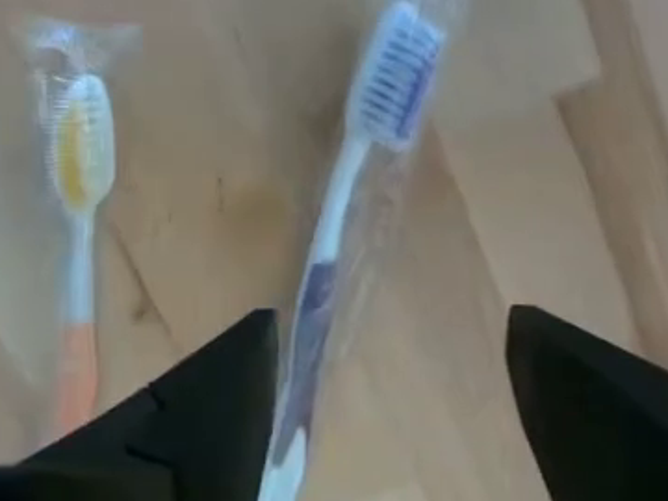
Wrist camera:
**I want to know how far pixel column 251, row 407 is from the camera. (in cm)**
Approximately 8.7 cm.

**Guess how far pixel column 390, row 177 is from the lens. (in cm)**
15.6 cm or so.

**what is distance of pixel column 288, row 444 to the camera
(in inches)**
It's 7.1 in away.

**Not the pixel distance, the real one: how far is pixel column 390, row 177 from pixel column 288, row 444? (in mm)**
~85 mm

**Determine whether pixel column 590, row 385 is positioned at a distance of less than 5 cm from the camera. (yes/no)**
No.

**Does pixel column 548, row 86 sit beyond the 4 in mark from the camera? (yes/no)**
Yes.

